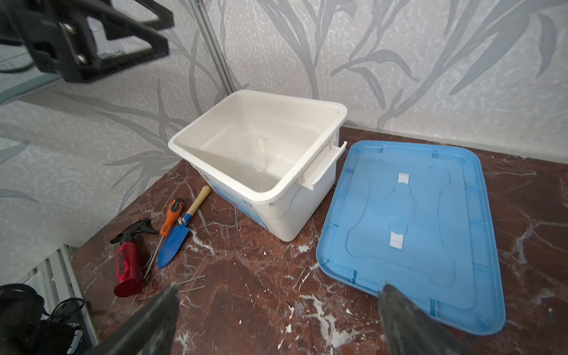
What's the range from the camera to pixel <131, 157>?
(1) 360 millimetres
(2) 656 millimetres
(2) 656 millimetres

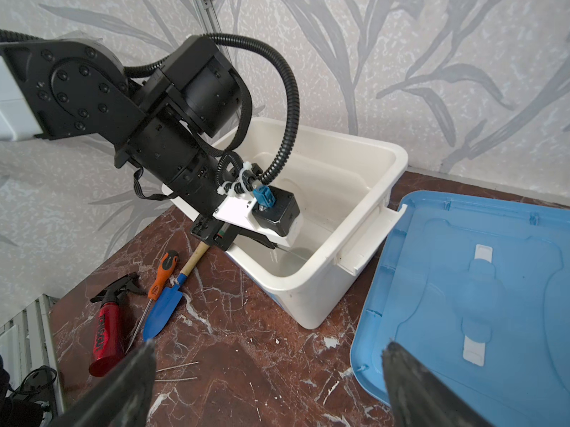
What's the range from the camera to pixel <482, 99>?
(1) 422 millimetres
(2) 229 millimetres
(1) 422 millimetres

